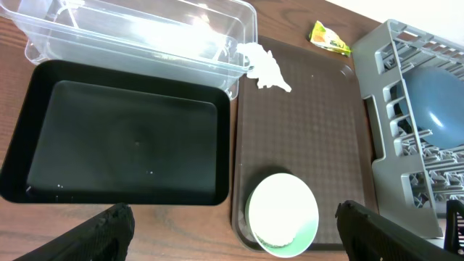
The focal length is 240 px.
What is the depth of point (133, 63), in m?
0.331
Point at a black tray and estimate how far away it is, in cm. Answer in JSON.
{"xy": [119, 141], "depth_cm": 34.9}
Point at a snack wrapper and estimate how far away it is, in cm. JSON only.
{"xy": [324, 38], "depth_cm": 56.8}
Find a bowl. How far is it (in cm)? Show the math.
Pixel: (280, 209)
Edge pixels: (257, 241), (310, 189)
Span in the image = √((310 − 257)² + (241 − 189)²) = 74 px
True span ≈ 11.5 cm
Distance = focal length × true span / span in the image = 240 × 11.5 / 74 = 37.3 cm
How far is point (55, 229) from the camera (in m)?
0.293
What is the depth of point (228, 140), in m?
0.383
